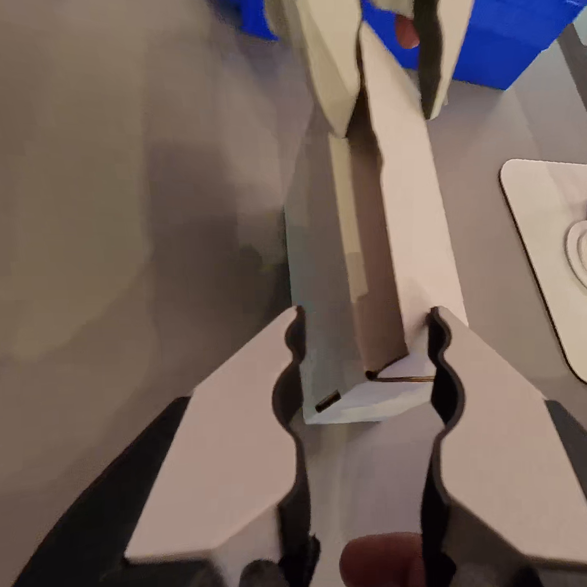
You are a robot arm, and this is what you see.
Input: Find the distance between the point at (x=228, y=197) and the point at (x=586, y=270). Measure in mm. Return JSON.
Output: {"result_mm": 310}
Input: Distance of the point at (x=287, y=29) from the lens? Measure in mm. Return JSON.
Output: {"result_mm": 194}
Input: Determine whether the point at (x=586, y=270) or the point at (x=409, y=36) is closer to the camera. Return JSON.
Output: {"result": "point at (x=409, y=36)"}
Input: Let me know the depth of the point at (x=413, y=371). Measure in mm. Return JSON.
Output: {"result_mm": 146}
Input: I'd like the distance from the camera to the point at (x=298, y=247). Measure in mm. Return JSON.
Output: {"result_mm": 254}
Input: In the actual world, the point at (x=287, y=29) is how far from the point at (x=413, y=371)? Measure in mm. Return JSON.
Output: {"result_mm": 153}
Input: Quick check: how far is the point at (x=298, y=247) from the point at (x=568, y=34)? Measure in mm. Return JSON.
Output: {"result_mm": 528}
